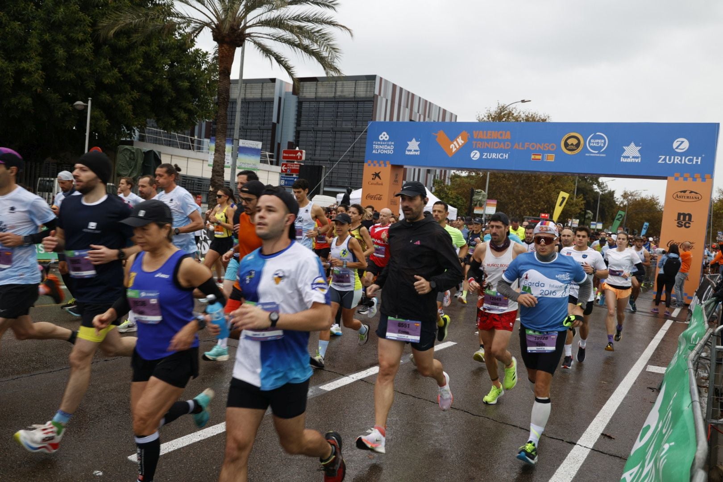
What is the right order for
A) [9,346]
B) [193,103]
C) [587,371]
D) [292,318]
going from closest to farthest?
[292,318] < [9,346] < [587,371] < [193,103]

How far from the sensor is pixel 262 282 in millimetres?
3076

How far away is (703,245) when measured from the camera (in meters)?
18.1

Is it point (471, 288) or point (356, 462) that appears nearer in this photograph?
point (356, 462)

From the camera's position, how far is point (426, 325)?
4.80 metres

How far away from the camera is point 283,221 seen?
3104 millimetres

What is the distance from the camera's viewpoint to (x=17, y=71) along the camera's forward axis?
21594 millimetres

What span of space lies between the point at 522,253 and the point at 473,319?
543cm

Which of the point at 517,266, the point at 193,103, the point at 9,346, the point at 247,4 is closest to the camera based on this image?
the point at 517,266

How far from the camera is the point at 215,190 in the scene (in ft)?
58.2

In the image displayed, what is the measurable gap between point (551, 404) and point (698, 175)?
14.9 metres

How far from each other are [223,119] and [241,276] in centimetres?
1566

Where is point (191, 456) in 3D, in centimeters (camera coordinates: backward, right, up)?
(-414, -120, -152)

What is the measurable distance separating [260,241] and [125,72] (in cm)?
2168

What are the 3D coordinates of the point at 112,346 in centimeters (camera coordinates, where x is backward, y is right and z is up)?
(-458, -195, -83)

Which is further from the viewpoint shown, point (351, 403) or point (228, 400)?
point (351, 403)

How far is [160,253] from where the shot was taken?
3.44 metres

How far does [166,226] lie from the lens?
11.3 ft

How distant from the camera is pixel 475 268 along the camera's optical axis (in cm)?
660

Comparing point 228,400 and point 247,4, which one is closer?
point 228,400

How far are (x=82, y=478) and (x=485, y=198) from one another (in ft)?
101

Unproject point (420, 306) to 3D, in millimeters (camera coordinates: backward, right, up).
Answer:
(-4793, 484, -538)

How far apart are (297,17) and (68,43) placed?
35.5ft
